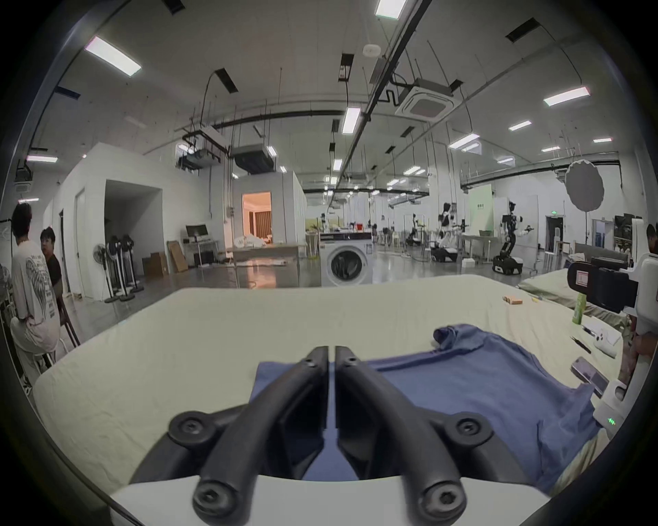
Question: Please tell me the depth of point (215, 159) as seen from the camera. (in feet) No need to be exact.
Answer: Approximately 16 ft.

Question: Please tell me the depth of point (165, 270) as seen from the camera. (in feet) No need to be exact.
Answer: Approximately 13 ft.

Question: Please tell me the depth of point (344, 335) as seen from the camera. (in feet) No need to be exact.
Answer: Approximately 2 ft.

